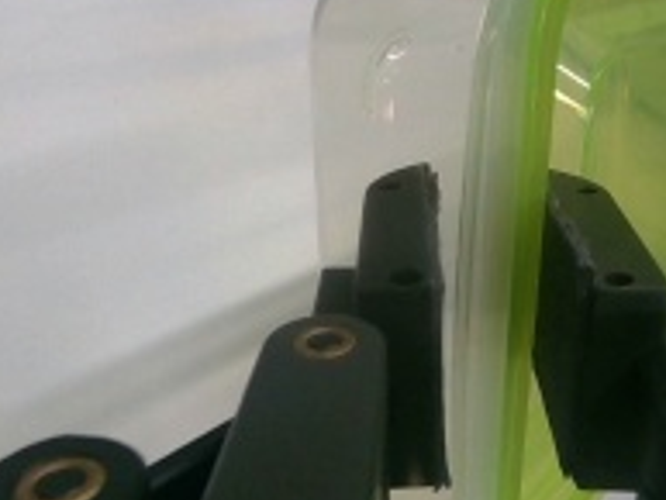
Operator: What's the depth to the surface at (477,184)?
Robot: ~0.098 metres
Operator: Please verify whether the lens is less than 0.3 metres from the surface at (5,191). Answer yes or no.
Robot: Yes
Operator: what is distance of the surface at (598,377) to the camera
Robot: ~0.081 metres
Operator: Identify the one closer to the camera: the surface at (502,115) or the surface at (60,139).
Robot: The surface at (502,115)
